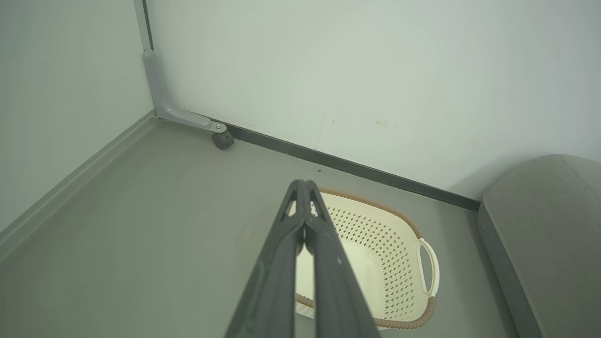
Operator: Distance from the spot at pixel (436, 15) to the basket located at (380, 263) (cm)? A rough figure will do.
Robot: around 56 cm
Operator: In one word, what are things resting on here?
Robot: floor
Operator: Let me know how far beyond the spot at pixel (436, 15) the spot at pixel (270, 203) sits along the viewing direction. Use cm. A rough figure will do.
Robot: around 19 cm
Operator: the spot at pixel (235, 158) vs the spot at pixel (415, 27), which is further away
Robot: the spot at pixel (235, 158)
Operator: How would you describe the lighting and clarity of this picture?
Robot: evenly lit, hazy and low contrast
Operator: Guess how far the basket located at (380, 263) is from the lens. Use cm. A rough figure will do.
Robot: around 56 cm
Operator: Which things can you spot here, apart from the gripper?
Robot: a cream basket, a caster wheel on a grey leg, a grey upholstered piece
